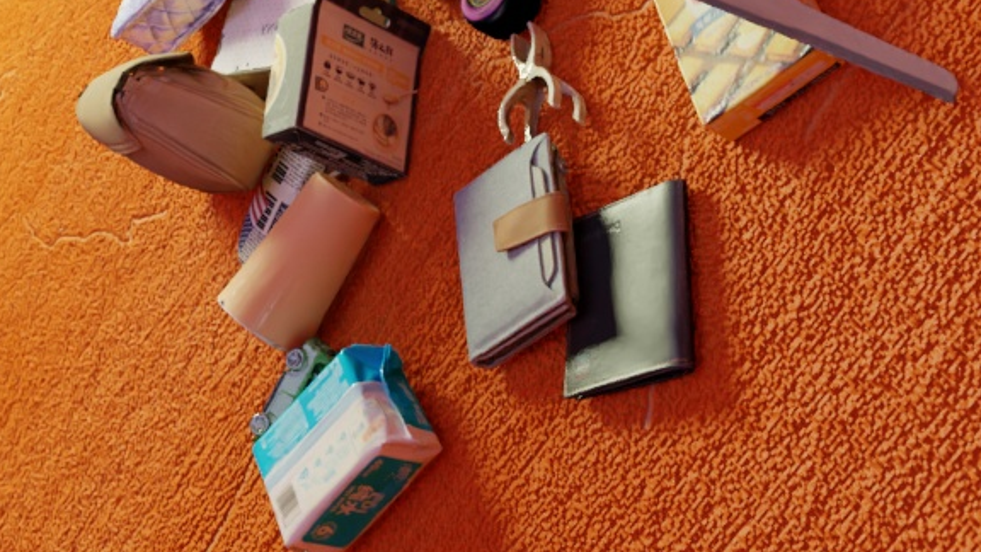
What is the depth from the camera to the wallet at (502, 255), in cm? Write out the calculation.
Opposite edges: (546, 134), (478, 365)
Physical size parallel to the image plane: about 15.8 cm
Size in pixels = sqrt((546 - 478)^2 + (365 - 134)^2) = 241 px
Focal length: about 1560 px
Distance from the camera = focal length * physical size / size in pixels = 1560 * 15.8 / 241 = 102.3 cm
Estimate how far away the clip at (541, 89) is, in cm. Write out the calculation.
Opposite edges: (531, 21), (531, 138)
Physical size parallel to the image plane: about 8.0 cm
Size in pixels = 138 - 21 = 117 px
Distance from the camera = focal length * physical size / size in pixels = 1560 * 8.0 / 117 = 106.7 cm
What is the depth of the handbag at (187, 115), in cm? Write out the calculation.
Opposite edges: (88, 83), (262, 174)
Physical size parallel to the image plane: about 16.1 cm
Size in pixels = sqrt((262 - 88)^2 + (174 - 83)^2) = 196 px
Distance from the camera = focal length * physical size / size in pixels = 1560 * 16.1 / 196 = 128.1 cm
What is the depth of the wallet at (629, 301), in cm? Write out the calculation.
Opposite edges: (620, 199), (629, 387)
Physical size parallel to the image plane: about 11.6 cm
Size in pixels = sqrt((629 - 620)^2 + (387 - 199)^2) = 188 px
Distance from the camera = focal length * physical size / size in pixels = 1560 * 11.6 / 188 = 96.3 cm
